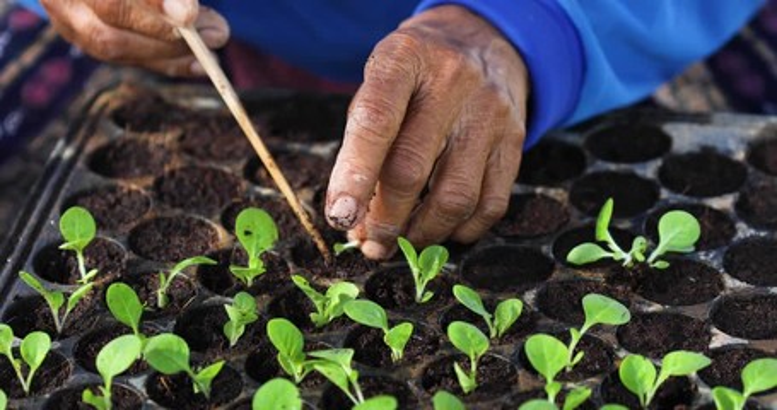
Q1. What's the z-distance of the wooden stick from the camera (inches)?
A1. 32.8 in

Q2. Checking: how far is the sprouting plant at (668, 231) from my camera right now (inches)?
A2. 32.6 in

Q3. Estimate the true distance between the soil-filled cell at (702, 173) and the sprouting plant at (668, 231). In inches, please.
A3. 3.8 in

